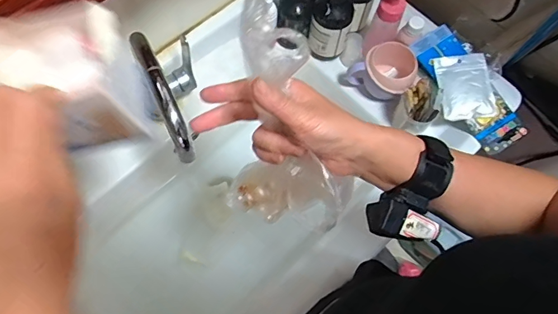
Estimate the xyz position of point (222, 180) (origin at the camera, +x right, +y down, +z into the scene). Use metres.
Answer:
(-0.113, 0.047, 0.879)

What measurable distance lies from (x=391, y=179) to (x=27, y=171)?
0.295m

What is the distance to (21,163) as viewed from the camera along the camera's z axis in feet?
0.732

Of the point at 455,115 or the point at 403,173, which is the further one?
the point at 455,115

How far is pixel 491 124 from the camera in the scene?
0.772 m

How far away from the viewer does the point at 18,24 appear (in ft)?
0.905

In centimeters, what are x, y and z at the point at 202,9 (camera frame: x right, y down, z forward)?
(-16.4, -31.4, 93.9)

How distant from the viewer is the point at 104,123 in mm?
312

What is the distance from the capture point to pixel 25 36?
279 millimetres

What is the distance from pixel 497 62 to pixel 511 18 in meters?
0.084

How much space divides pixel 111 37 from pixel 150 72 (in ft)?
0.817

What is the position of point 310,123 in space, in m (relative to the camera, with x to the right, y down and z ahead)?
(0.026, -0.028, 0.365)

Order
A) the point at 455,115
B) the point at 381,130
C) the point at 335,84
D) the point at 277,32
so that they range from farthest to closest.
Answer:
the point at 335,84, the point at 455,115, the point at 381,130, the point at 277,32

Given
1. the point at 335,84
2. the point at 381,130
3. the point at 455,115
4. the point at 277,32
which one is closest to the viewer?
the point at 277,32

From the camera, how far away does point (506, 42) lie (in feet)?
2.715

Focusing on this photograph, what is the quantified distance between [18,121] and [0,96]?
19 millimetres

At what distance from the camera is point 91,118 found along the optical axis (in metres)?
0.303

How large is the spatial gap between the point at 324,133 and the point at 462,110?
49.0 cm

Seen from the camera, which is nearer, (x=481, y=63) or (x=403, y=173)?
(x=403, y=173)

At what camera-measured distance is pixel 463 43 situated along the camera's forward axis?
828 mm

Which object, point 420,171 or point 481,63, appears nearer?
point 420,171

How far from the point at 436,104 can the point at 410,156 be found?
38.1 cm

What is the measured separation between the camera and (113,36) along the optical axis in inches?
11.19
